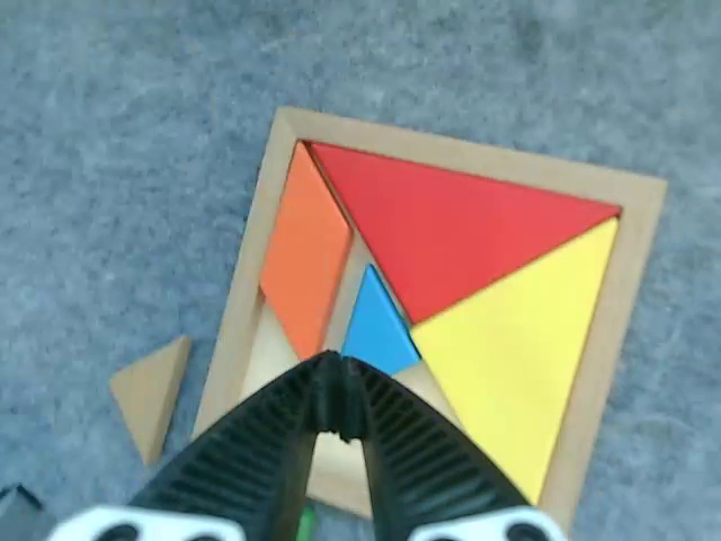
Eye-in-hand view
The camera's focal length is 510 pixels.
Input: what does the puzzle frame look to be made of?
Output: light-coloured wood
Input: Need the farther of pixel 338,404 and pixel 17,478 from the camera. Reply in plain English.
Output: I think pixel 17,478.
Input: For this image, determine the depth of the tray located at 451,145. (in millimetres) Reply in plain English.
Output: The tray located at 451,145 sits about 154 millimetres away.
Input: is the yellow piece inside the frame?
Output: Yes, the yellow piece is sitting inside the frame.
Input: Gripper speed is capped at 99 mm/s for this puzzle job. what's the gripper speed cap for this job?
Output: The gripper speed is capped at 99 mm/s.
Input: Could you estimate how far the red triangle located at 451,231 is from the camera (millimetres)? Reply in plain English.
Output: That's 152 millimetres.
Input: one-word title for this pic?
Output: Tangram
